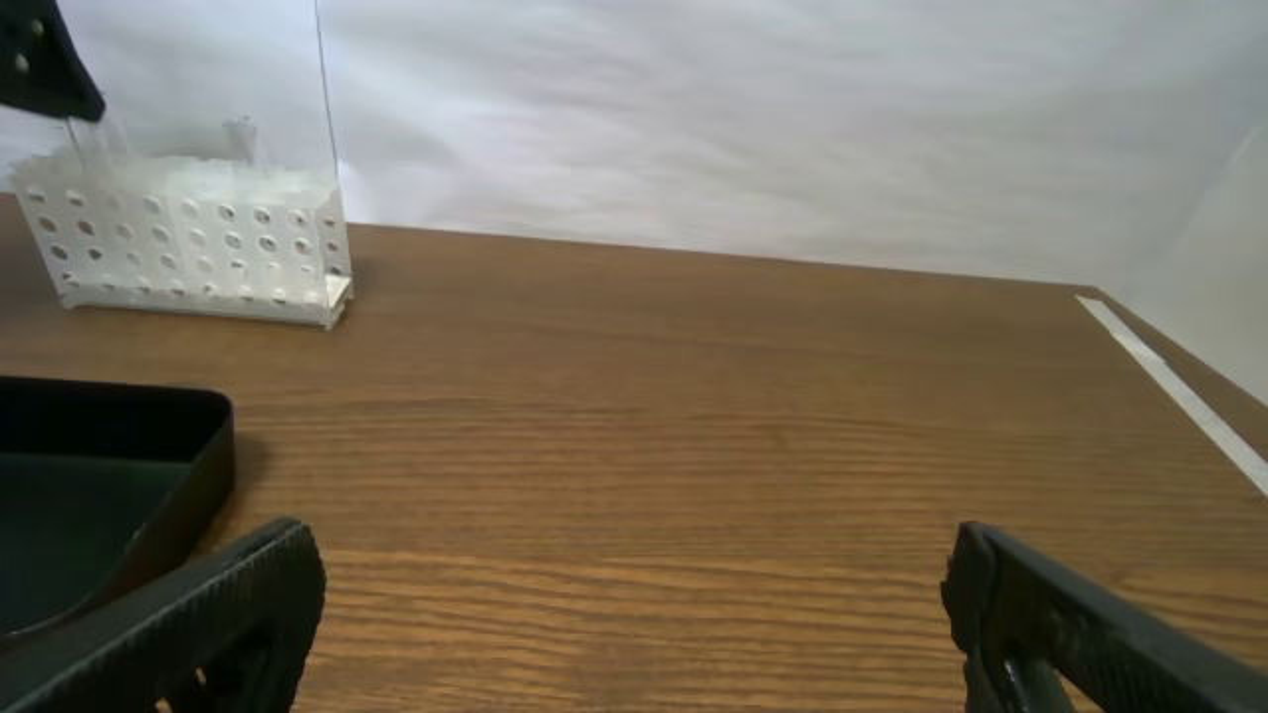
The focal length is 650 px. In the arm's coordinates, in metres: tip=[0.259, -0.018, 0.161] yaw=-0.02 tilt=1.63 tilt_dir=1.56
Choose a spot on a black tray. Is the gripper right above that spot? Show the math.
Black tray: at (115, 448)
Where the gripper would land: below the image
Error right in the image: about -0.255 m
Error up in the image: about 0.168 m
Image right, in the arm's axes = (cos(yaw), sin(yaw)) = (cos(-0.02), sin(-0.02)) = (1.000, -0.020)
Image up, in the arm's axes = (-sin(yaw), cos(yaw)) = (0.020, 1.000)
Move = error right * image right + error up * image up = -0.255 * (1.000, -0.020) + 0.168 * (0.020, 1.000) = (-0.252, 0.173) m
Target = tip + move = (0.259, -0.018) + (-0.252, 0.173) = (0.007, 0.155) m
Length of the move = sqrt((-0.252)^2 + 0.173^2) = 0.306 m
Lined up (within 0.02 m)? 0.306 >= 0.02, so no
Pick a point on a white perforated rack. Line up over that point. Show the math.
White perforated rack: at (173, 234)
Where the gripper would land: below the image
Error right in the image: about -0.305 m
Error up in the image: about 0.306 m
Image right, in the arm's axes = (cos(yaw), sin(yaw)) = (cos(-0.02), sin(-0.02)) = (1.000, -0.020)
Image up, in the arm's axes = (-sin(yaw), cos(yaw)) = (0.020, 1.000)
Move = error right * image right + error up * image up = -0.305 * (1.000, -0.020) + 0.306 * (0.020, 1.000) = (-0.299, 0.312) m
Target = tip + move = (0.259, -0.018) + (-0.299, 0.312) = (-0.040, 0.294) m
Length of the move = sqrt((-0.299)^2 + 0.312^2) = 0.432 m
Already lined up (within 0.02 m)? 0.432 >= 0.02, so no
